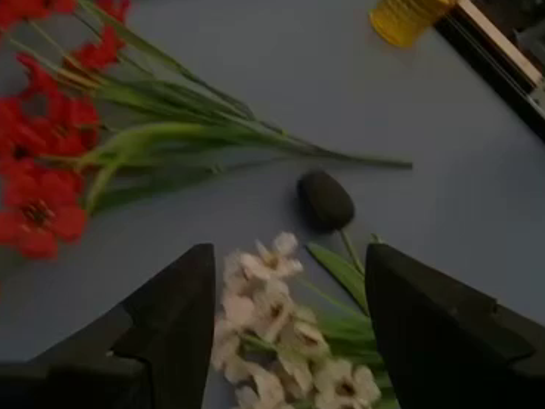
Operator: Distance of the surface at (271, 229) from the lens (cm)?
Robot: 32.3 centimetres.
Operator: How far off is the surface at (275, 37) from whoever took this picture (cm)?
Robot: 44.2 centimetres.
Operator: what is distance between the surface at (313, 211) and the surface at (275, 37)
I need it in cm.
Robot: 19.8 centimetres.
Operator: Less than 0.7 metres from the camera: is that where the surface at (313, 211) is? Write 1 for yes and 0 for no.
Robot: 1
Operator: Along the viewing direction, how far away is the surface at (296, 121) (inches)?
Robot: 15.5 inches.
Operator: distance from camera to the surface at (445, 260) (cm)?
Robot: 39.9 centimetres.
